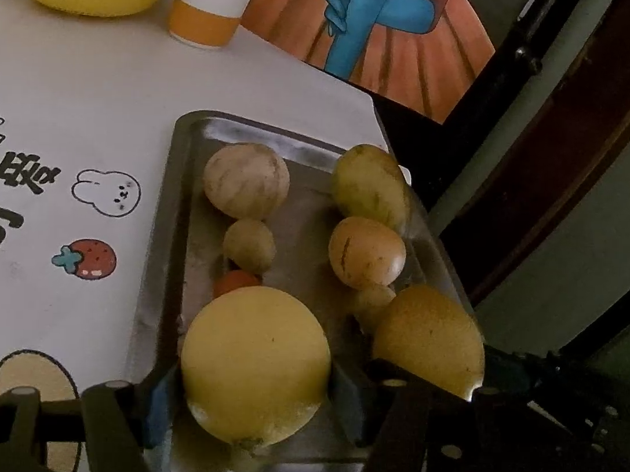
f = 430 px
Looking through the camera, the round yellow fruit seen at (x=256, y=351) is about 13.0 cm away.
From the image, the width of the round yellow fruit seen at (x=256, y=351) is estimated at 4.8 cm.
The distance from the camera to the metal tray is 22.0 cm.
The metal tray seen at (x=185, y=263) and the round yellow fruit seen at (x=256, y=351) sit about 10.1 cm from each other.
